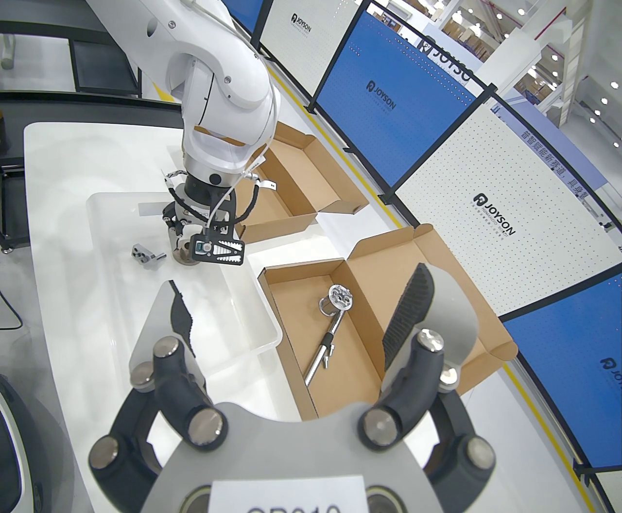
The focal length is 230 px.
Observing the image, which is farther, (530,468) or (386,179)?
(386,179)

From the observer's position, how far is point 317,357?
42.4 cm

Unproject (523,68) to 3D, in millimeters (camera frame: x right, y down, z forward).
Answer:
(2176, -1844, 2009)

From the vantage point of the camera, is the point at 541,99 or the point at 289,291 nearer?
the point at 289,291

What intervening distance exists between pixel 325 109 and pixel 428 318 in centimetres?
292.3

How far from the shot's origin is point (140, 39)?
0.666ft

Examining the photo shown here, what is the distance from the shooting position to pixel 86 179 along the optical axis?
15.98 inches

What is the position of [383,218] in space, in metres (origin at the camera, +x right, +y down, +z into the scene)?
(0.680, -0.301, 1.975)

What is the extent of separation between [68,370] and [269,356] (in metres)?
0.266

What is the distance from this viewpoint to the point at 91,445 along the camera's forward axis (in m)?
0.248

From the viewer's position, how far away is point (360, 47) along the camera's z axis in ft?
6.912

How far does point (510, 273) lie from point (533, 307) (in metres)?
0.292

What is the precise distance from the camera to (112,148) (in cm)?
46.7

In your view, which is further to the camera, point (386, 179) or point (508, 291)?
point (386, 179)

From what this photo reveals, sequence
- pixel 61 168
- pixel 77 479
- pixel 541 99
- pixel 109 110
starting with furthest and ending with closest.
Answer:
pixel 541 99 → pixel 109 110 → pixel 61 168 → pixel 77 479

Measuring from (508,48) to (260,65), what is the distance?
3.346 metres

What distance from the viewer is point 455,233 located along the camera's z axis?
1.885m

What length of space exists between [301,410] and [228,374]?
0.128 m

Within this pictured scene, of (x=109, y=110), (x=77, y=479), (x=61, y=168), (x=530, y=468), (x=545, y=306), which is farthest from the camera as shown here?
(x=545, y=306)

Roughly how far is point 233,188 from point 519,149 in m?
2.124

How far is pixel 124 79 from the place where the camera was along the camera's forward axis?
1244 mm

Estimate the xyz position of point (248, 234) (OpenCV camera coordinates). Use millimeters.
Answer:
(-114, -40, 486)

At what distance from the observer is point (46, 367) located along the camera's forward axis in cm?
26.3
